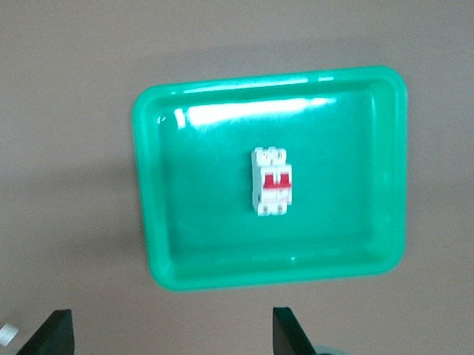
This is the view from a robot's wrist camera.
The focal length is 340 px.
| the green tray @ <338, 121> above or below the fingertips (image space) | above |
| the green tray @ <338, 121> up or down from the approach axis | up |
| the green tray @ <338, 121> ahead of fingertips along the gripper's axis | 28.6 centimetres |
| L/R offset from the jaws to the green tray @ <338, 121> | right by 19.8 centimetres |
